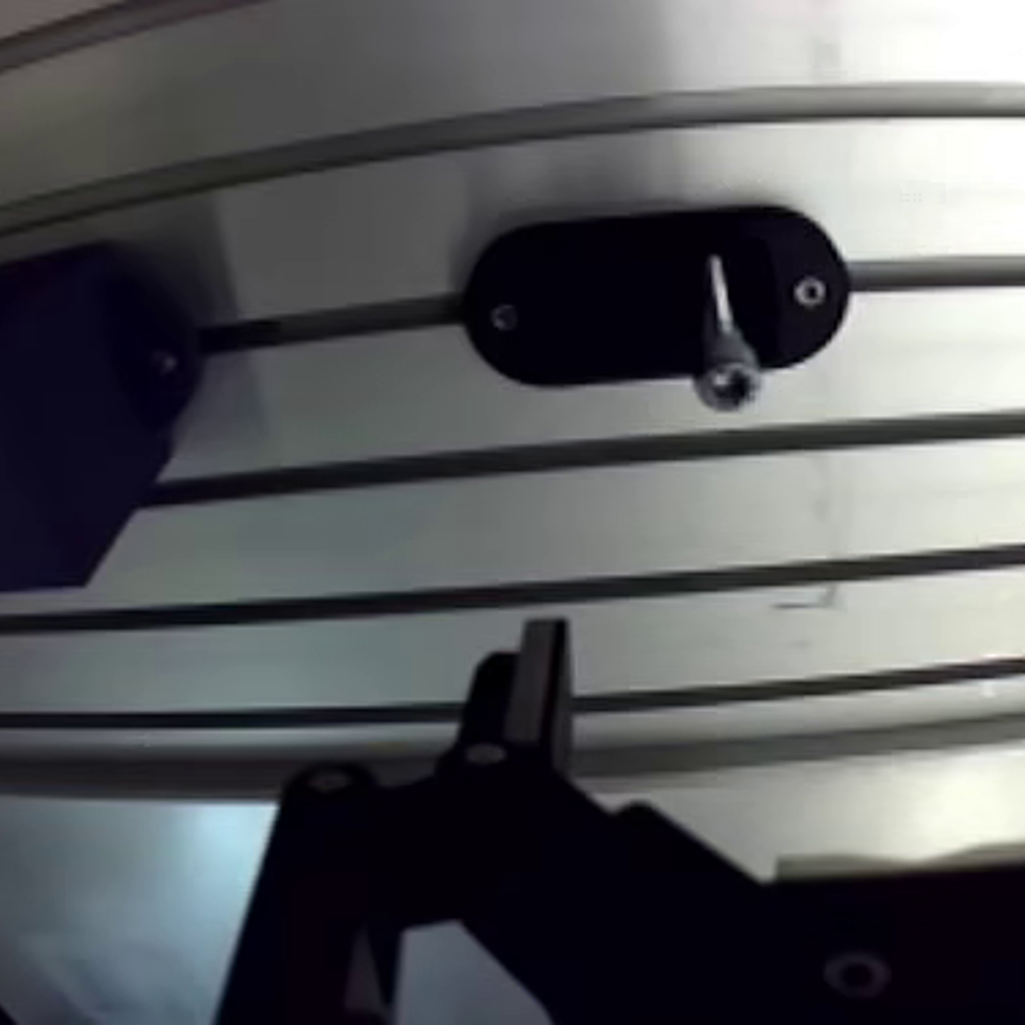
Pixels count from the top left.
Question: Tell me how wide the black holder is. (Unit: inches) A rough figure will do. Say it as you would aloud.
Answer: Two inches.

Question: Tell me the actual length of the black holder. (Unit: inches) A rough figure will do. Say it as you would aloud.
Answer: Four inches.

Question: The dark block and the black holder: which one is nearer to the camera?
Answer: The dark block.

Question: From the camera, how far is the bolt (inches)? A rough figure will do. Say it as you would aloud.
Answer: Ten inches.

